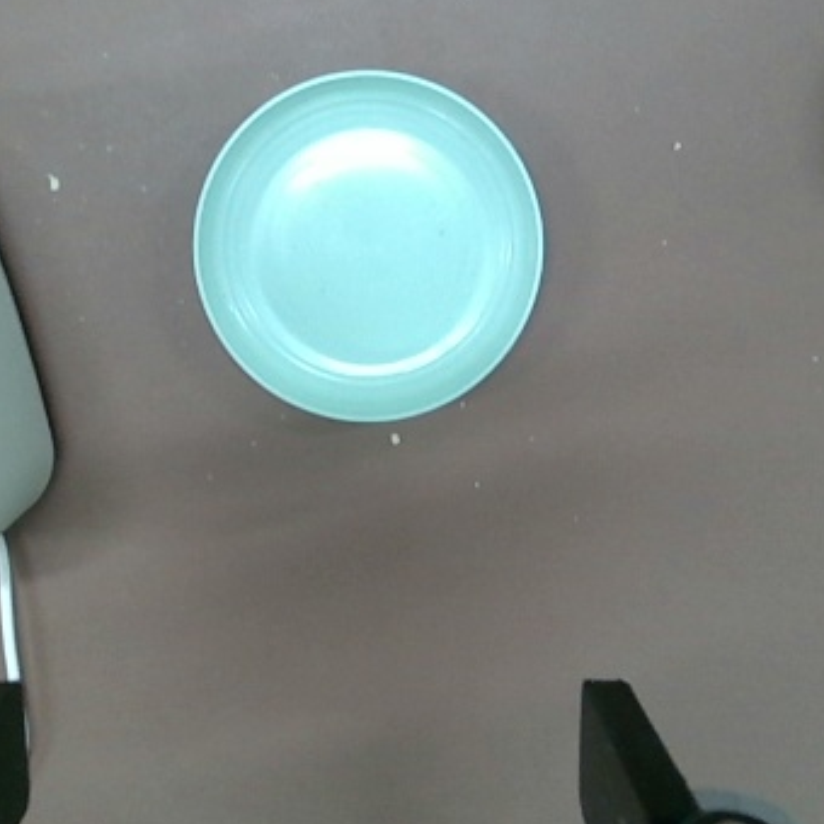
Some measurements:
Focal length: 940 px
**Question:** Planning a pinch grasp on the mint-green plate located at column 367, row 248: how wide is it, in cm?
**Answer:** ~19.7 cm.

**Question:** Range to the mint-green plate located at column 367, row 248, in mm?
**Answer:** ~548 mm.

